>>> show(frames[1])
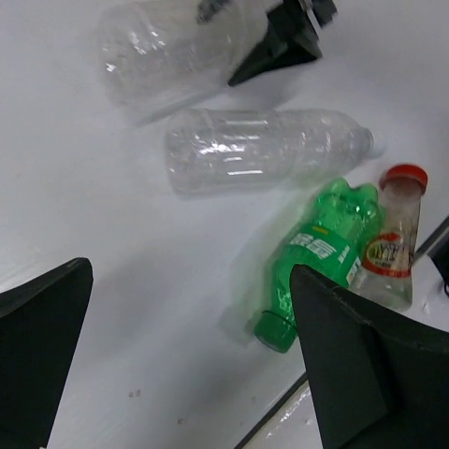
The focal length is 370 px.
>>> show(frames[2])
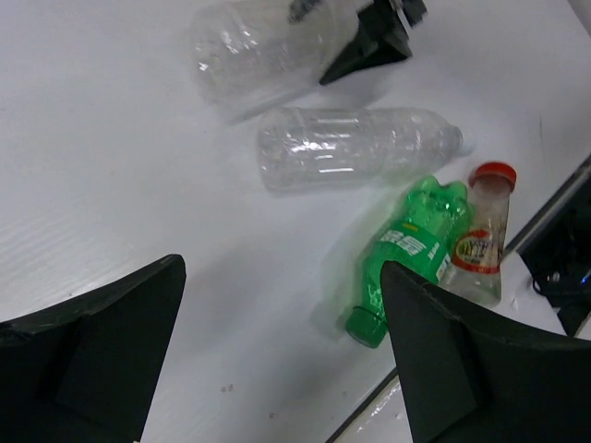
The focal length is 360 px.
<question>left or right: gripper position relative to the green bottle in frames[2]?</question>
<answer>left</answer>
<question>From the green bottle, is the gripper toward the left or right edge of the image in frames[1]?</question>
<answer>left</answer>
